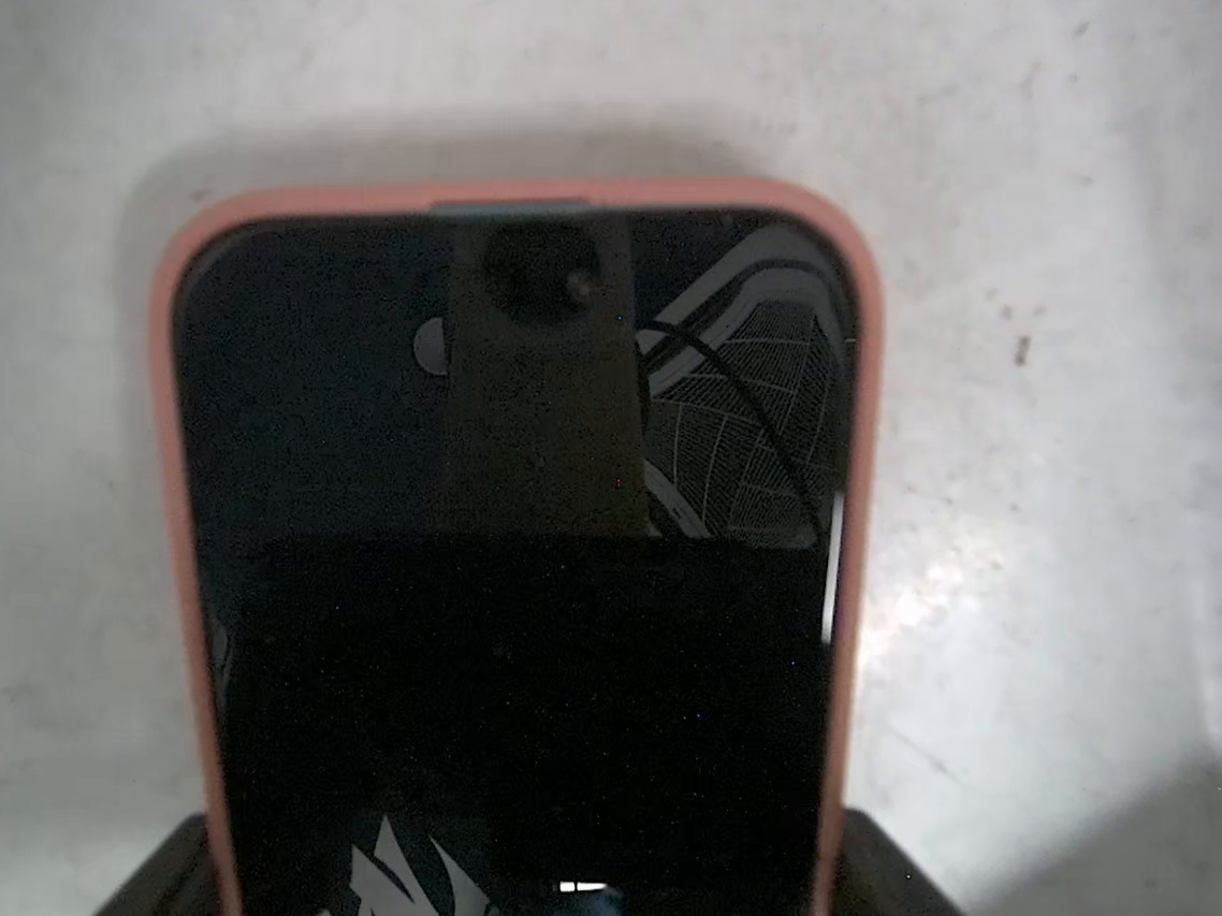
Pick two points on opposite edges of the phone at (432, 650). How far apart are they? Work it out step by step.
Physical span: about 7.5 cm
Edges: (189, 653), (854, 646)
Span in the image = sqrt((854 - 189)^2 + (653 - 646)^2) = 665 px
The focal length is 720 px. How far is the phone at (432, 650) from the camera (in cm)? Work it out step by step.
Distance = focal length * physical span / span in the image = 720 * 7.5 / 665 = 8.1 cm
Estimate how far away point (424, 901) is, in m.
0.087
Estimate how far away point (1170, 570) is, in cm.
8.4
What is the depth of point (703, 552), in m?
0.081
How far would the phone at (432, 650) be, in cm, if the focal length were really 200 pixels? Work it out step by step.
Distance = focal length * physical span / span in the image = 200 * 7.5 / 665 = 2.3 cm
